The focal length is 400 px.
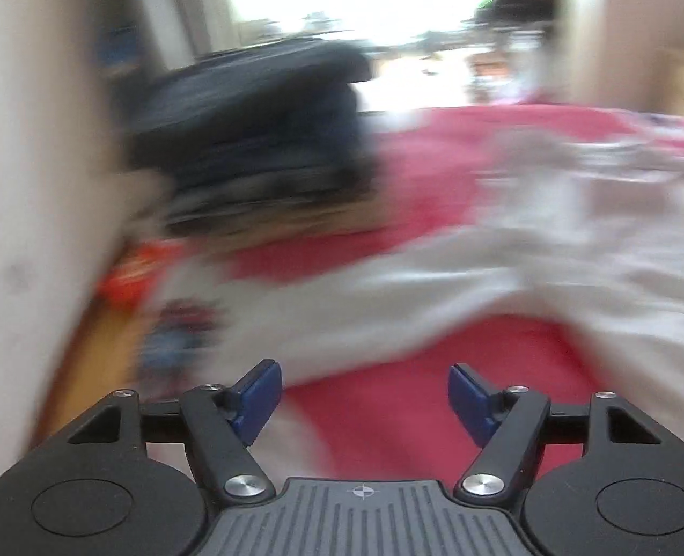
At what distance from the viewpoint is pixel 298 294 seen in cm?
36.9

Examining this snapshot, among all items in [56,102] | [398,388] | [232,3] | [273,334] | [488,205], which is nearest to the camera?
[398,388]

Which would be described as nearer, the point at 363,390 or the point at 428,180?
the point at 363,390

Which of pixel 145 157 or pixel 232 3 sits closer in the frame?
pixel 145 157

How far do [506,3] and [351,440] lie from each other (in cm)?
212.7

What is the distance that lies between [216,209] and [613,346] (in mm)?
381

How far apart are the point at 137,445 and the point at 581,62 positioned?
6.228 feet

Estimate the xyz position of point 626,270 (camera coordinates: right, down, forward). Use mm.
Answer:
(294, -8, 343)

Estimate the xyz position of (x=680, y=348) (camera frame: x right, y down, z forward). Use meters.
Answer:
(0.303, 0.064, 0.266)

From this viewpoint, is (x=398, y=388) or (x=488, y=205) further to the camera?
(x=488, y=205)

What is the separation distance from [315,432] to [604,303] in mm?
277

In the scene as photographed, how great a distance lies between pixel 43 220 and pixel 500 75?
6.648 feet

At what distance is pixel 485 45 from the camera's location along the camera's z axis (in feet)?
5.94

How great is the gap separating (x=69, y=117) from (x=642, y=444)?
4.601ft

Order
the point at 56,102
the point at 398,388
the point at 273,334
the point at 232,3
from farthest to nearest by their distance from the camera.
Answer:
the point at 232,3 → the point at 56,102 → the point at 273,334 → the point at 398,388

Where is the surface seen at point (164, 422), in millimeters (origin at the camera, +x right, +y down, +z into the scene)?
(-45, 36, 90)

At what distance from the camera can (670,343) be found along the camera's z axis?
0.27 m

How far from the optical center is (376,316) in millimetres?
326

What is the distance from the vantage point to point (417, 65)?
2098 mm

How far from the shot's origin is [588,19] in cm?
118.8

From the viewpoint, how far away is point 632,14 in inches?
42.87

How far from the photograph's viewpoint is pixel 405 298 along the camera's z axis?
33.5cm

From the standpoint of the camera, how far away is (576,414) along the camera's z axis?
0.09 metres
